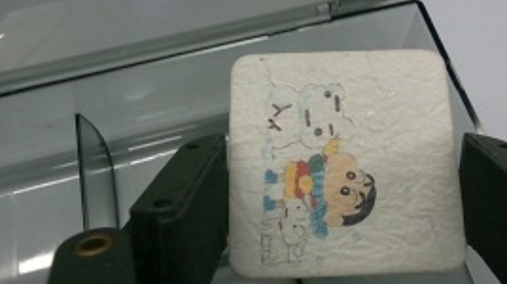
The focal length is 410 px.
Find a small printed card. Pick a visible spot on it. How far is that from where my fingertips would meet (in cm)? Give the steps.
Where the fingertips would meet: pixel (345, 161), depth ≈ 11.4 cm
Small printed card: pixel (345, 188), depth ≈ 9.1 cm
Forward = object depth - fingertip depth = 9.1 - 11.4 = -2.3 cm
Right of the fingertips ≈ -0.2 cm
Down from the fingertips ≈ 0.4 cm
Total distance = sqrt(forward^2 + right^2 + down^2) = sqrt((-2.3)^2 + (-0.2)^2 + 0.4^2) = 2.3 cm
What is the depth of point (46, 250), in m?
0.146
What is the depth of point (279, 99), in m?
0.095
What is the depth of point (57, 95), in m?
0.132
